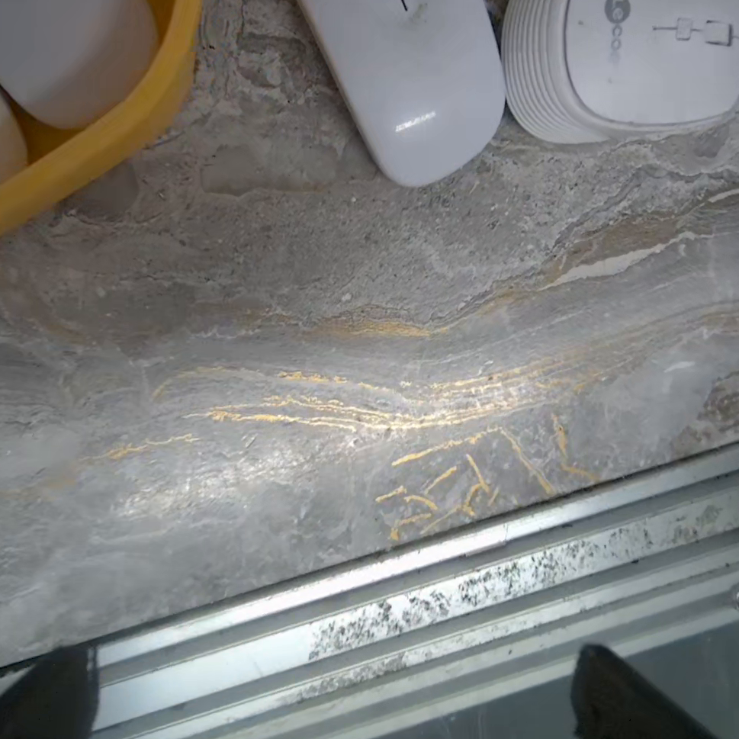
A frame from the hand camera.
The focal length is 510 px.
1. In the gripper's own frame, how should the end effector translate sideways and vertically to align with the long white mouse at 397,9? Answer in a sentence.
In the tool frame, pointing the fingers straight at the long white mouse at 397,9 calls for a shift of 0.8 inches to the right and 4.6 inches up.
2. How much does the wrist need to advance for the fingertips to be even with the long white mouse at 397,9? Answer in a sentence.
The approach depth from the fingertips to the long white mouse at 397,9 is about 5.8 inches.
